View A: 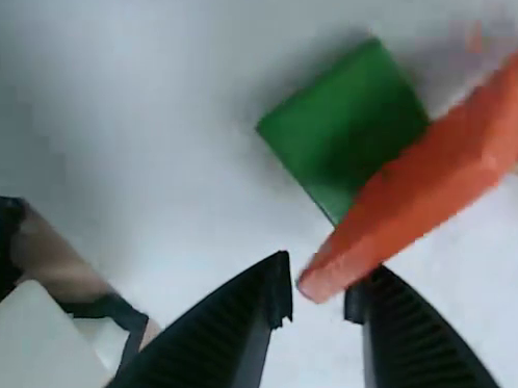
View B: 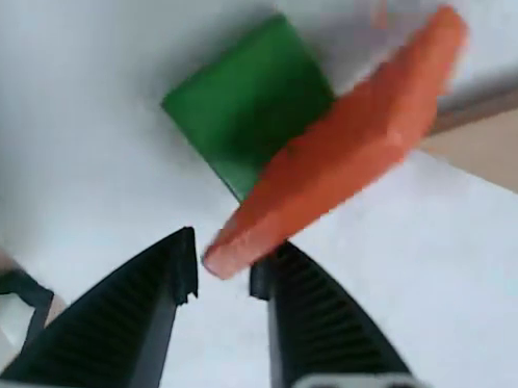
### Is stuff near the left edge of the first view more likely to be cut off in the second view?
yes

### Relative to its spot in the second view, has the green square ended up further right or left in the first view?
right

